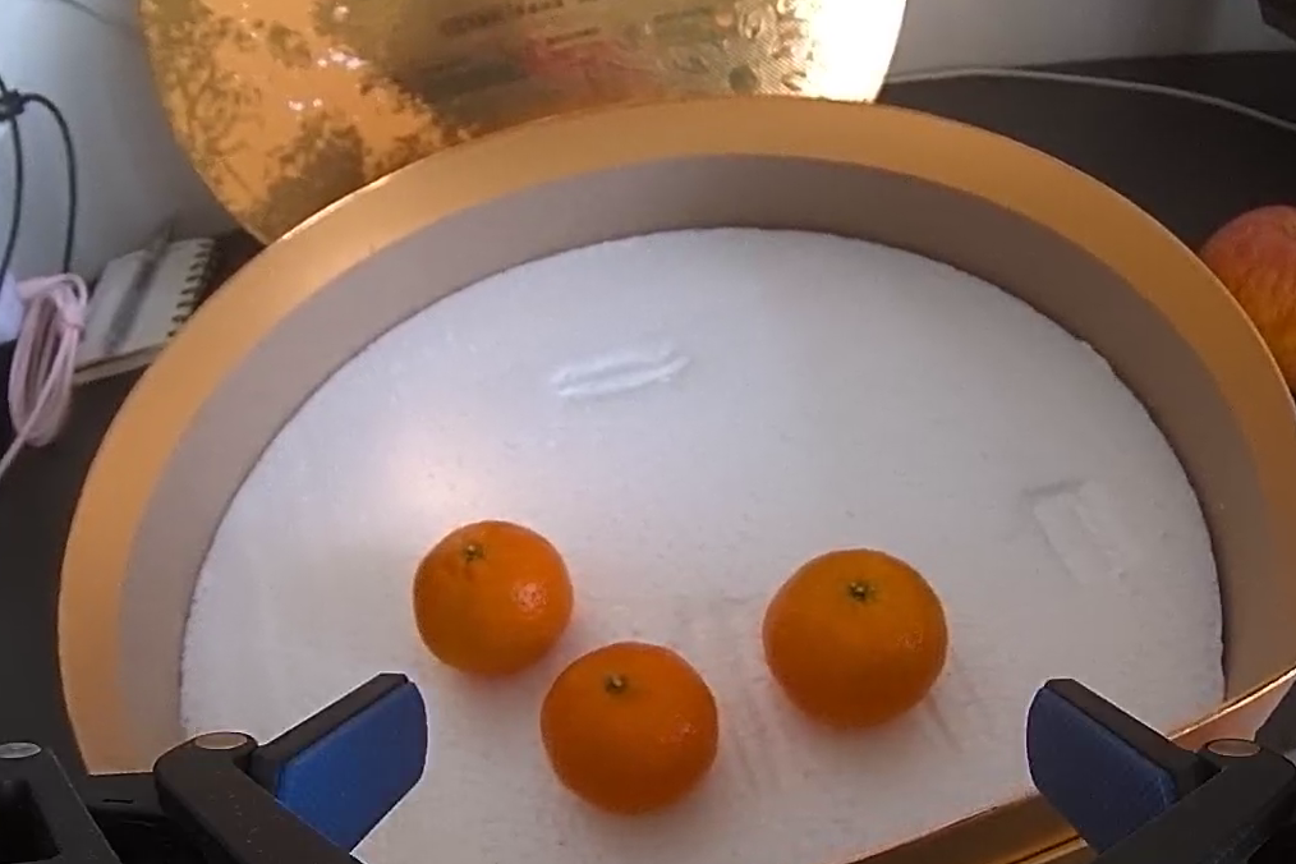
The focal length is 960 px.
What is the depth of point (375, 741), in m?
0.120
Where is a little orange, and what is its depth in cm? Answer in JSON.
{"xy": [859, 630], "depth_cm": 23.5}
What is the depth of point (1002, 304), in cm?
36.4
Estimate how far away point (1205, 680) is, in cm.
25.1
